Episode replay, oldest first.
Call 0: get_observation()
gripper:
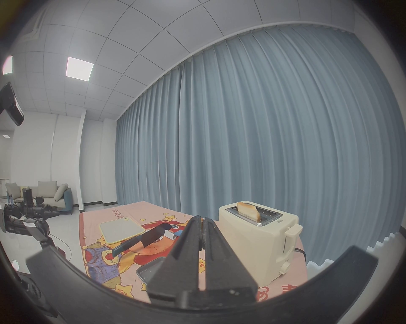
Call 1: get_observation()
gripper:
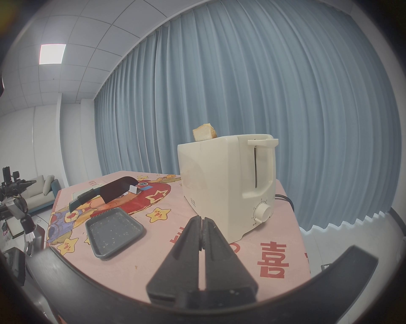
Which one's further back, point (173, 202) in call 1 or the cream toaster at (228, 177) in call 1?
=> point (173, 202) in call 1
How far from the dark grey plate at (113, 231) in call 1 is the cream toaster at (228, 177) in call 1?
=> about 260 mm
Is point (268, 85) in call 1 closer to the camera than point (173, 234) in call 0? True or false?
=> false
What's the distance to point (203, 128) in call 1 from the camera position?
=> about 210 mm
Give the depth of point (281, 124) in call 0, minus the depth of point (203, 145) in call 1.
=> 634 mm
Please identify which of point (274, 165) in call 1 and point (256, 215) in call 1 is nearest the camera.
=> point (256, 215) in call 1
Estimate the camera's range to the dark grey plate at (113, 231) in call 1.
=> about 167 mm
